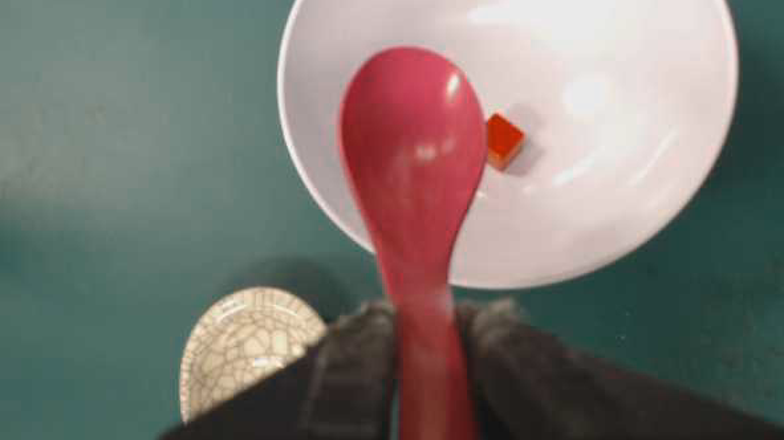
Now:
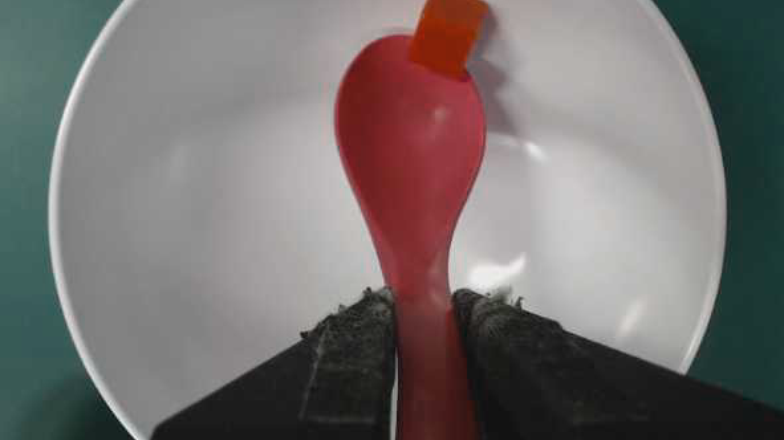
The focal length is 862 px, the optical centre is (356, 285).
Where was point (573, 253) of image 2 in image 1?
[646, 122]
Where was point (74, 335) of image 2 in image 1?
[293, 148]
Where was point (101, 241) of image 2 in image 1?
[309, 100]
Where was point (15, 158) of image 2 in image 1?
[230, 103]
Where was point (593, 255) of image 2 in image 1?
[661, 116]
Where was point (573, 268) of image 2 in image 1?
[647, 130]
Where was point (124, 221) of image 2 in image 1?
[322, 95]
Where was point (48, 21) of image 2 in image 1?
[259, 13]
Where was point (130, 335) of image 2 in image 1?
[327, 163]
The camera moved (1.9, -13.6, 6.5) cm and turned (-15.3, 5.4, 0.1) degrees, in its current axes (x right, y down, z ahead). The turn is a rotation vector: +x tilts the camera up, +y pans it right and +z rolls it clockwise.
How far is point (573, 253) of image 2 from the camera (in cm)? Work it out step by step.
In image 1: (646, 122)
Lens distortion: small
Corrected for the turn = (646, 122) rotated by (15.3, -5.4, -0.1) degrees = (579, -128)
Shift in y = -128 - 253 = -381 px
Pixels from centre = -128 - 285 = -413 px
Depth = (focal length * move down - pixels from centre * move ahead) / shift = (862 * (-13.6) - (-413) * 6.5) / (-381) = (-11723.2 - (-2684.5)) / (-381) = -9038.7 / (-381) = 23.7 cm
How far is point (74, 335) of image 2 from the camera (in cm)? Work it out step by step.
In image 1: (293, 148)
Lens distortion: small
Corrected for the turn = (293, 148) rotated by (15.3, -5.4, -0.1) degrees = (201, -108)
Shift in y = -108 - 335 = -443 px
Pixels from centre = -108 - 285 = -393 px
Depth = (focal length * move down - pixels from centre * move ahead) / shift = (862 * (-13.6) - (-393) * 6.5) / (-443) = (-11723.2 - (-2554.5)) / (-443) = -9168.7 / (-443) = 20.7 cm
